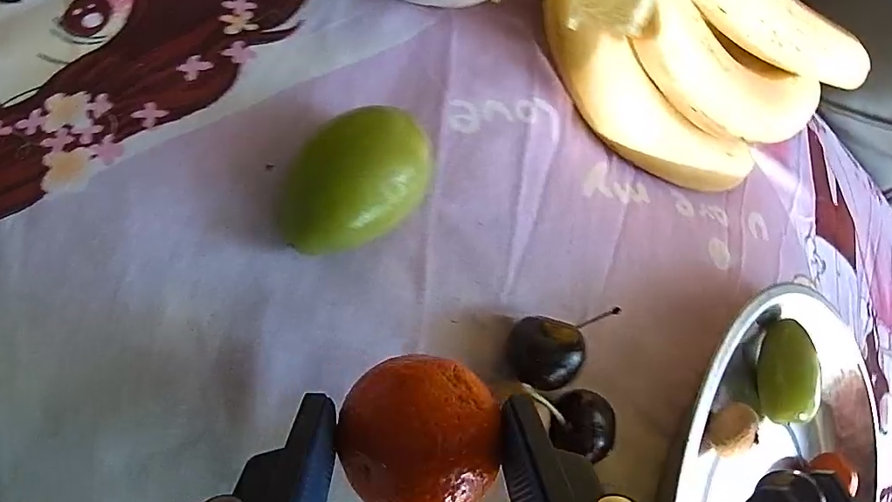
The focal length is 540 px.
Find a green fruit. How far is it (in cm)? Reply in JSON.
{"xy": [359, 174], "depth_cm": 14.9}
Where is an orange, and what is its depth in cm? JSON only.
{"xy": [417, 422], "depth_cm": 10.8}
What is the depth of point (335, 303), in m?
0.17
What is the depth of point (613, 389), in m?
0.20
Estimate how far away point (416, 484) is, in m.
0.11
